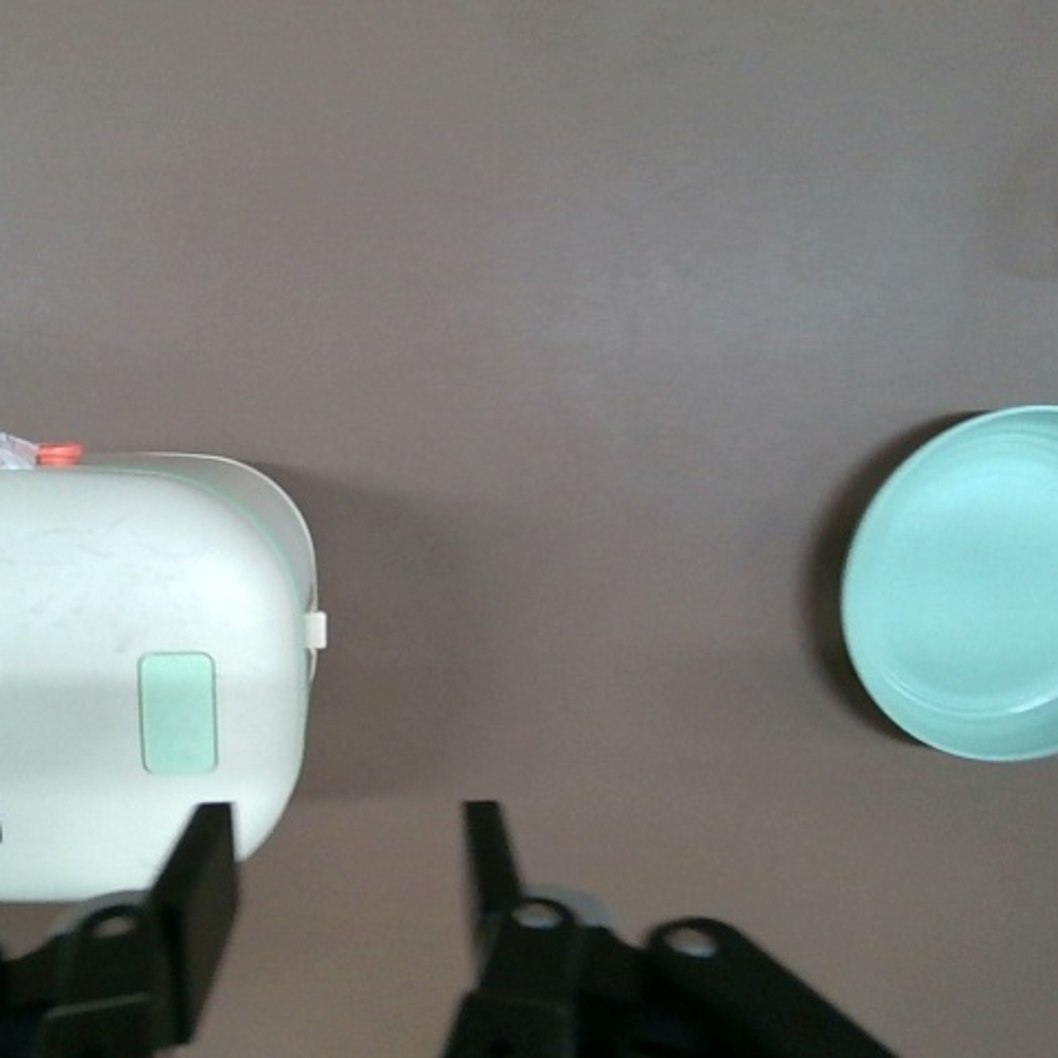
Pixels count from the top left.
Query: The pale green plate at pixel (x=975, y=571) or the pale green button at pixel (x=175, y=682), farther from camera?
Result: Farther: the pale green plate
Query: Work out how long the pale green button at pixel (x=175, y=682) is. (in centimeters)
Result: About 4.4 centimeters, I think.
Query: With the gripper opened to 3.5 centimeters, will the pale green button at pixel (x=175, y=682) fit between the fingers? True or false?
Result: true
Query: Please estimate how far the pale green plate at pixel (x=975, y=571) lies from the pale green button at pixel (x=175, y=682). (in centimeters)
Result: Roughly 43.9 centimeters.
